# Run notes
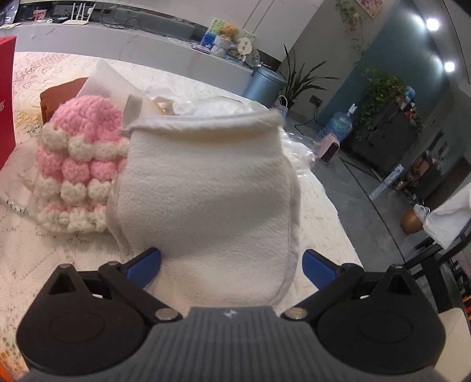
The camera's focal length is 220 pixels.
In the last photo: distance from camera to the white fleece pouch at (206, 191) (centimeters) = 12.4
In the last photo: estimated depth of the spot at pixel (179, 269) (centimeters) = 14.0
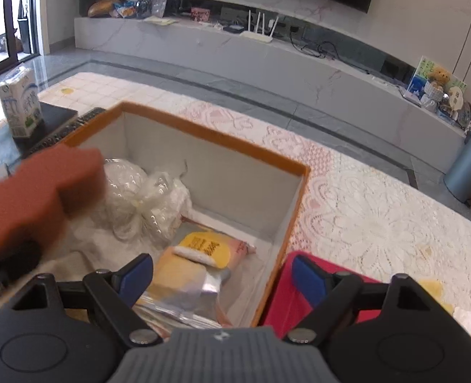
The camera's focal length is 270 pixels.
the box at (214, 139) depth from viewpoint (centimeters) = 23.7
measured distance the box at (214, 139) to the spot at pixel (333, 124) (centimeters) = 137.0
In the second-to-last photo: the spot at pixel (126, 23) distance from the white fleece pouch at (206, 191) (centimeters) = 182.4
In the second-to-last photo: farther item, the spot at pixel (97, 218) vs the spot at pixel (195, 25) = spot at pixel (195, 25)
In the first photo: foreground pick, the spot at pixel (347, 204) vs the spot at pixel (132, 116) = spot at pixel (132, 116)
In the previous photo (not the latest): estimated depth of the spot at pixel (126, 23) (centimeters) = 111.8
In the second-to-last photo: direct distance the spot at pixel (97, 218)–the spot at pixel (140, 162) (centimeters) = 5.7
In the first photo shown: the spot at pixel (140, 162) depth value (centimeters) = 11.6
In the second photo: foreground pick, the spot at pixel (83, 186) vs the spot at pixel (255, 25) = spot at pixel (83, 186)
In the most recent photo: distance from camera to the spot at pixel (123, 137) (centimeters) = 27.4
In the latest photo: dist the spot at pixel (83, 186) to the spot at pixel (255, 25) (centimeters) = 172.2
